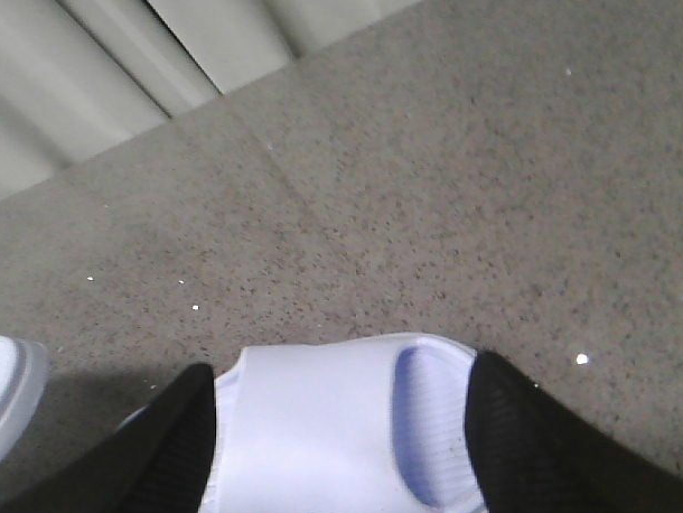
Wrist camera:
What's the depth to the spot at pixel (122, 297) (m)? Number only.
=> 0.467
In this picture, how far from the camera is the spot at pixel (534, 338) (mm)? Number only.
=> 270
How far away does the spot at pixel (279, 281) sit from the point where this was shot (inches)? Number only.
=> 15.1
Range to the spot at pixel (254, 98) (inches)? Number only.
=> 22.6
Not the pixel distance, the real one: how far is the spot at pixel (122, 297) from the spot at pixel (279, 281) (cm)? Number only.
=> 16.4
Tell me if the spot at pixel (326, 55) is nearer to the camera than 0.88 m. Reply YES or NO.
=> YES
